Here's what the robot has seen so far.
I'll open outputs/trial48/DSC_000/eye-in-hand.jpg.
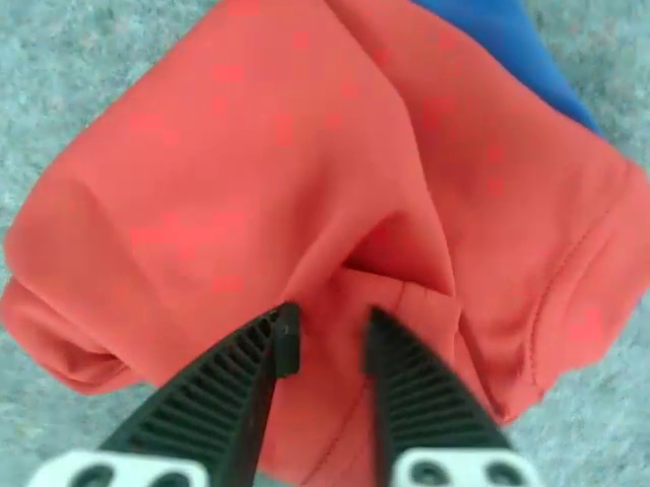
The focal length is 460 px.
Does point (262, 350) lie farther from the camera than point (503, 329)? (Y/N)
N

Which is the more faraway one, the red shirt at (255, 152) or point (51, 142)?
point (51, 142)

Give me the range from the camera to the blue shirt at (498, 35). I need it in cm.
~14cm

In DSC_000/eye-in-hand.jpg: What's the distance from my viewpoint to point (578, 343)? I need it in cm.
~15cm

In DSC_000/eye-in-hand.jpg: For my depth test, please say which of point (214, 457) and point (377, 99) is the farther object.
point (377, 99)

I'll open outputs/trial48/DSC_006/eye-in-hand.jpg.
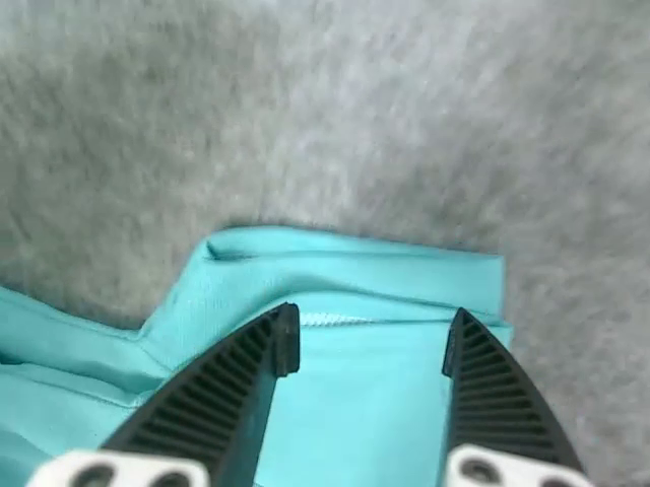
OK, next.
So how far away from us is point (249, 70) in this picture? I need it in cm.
~15cm

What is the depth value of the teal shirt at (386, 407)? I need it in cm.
~18cm

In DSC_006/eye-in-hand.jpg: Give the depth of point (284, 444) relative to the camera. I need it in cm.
~18cm

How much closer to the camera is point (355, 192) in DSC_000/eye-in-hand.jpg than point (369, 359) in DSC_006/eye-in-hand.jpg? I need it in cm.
5cm

